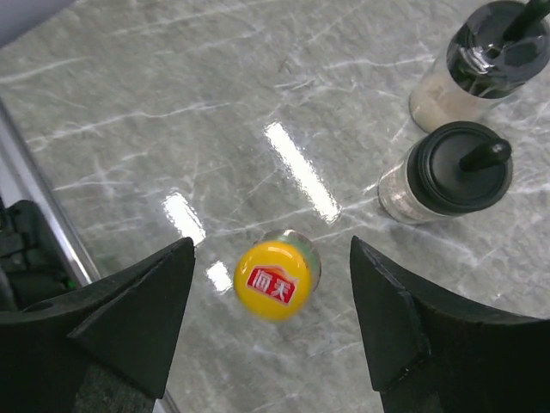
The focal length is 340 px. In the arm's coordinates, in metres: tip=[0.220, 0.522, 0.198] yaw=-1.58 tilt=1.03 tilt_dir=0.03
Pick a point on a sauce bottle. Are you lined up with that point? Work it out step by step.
Sauce bottle: at (277, 280)
Where the gripper would land if lowered straight down: (269, 246)
Gap right in the image ≈ 0.004 m
Gap up in the image ≈ -0.014 m
Image right, in the arm's axes = (cos(yaw), sin(yaw)) = (cos(-1.58), sin(-1.58)) = (-0.009, -1.000)
Image up, in the arm's axes = (-sin(yaw), cos(yaw)) = (1.000, -0.009)
Move = gap right · image right + gap up · image up = 0.004 · (-0.009, -1.000) + (-0.014) · (1.000, -0.009) = (-0.014, -0.004) m
Target = tip + move = (0.220, 0.522) + (-0.014, -0.004) = (0.206, 0.518) m
Length of the move = √((-0.014)² + (-0.004)²) = 0.015 m
Lined up (within 0.02 m)? 0.015 < 0.02, so yes
